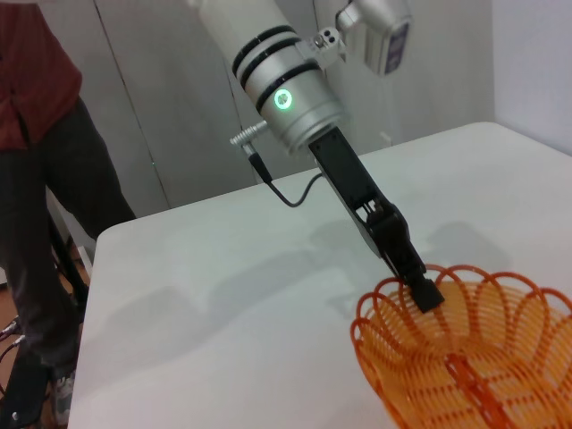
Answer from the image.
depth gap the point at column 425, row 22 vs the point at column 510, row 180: 0.39 m
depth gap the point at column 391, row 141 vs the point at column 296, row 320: 0.90 m
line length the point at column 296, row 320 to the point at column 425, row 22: 0.77 m
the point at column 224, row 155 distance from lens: 1.95 m
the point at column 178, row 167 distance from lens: 1.93 m
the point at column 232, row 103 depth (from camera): 1.87 m
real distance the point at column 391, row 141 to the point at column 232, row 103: 0.68 m
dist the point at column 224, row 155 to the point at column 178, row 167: 0.17 m
